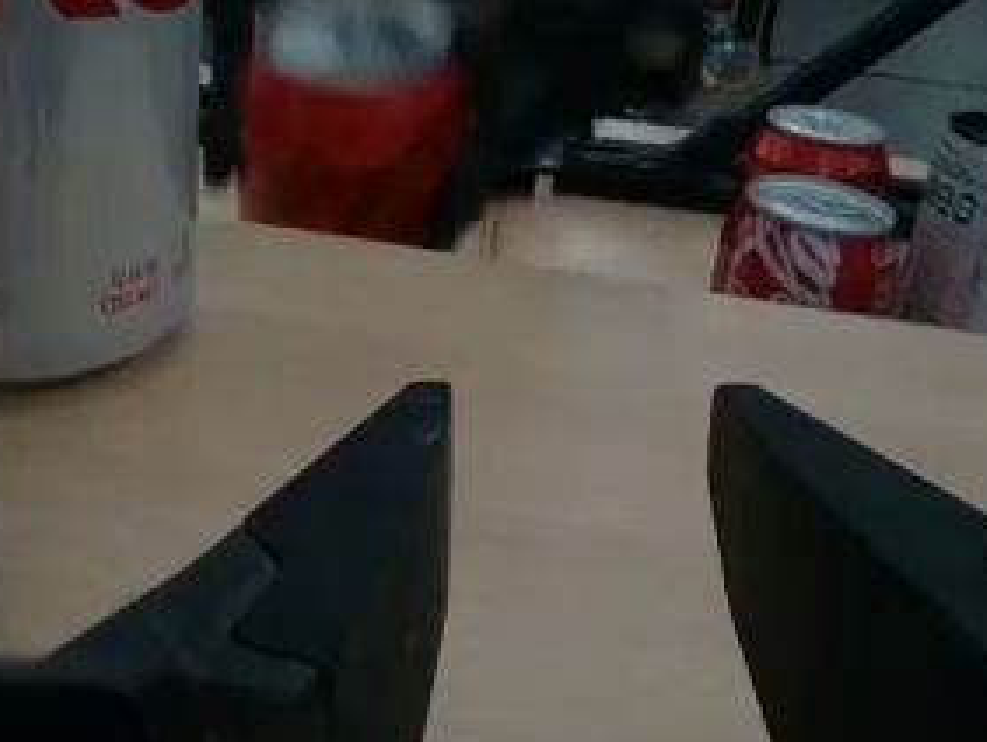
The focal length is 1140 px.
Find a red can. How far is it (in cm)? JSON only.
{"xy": [810, 250], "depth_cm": 38.7}
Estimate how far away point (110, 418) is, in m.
0.207
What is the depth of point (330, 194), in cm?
32.5
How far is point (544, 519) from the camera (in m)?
0.193
